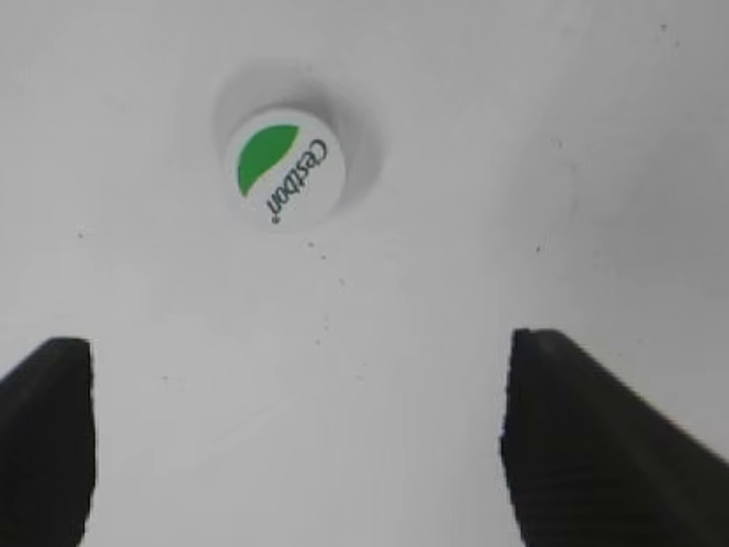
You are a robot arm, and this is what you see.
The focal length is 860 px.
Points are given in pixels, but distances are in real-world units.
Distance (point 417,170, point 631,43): 60 millimeters
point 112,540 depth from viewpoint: 237 millimeters
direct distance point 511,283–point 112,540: 127 millimeters
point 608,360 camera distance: 236 millimeters
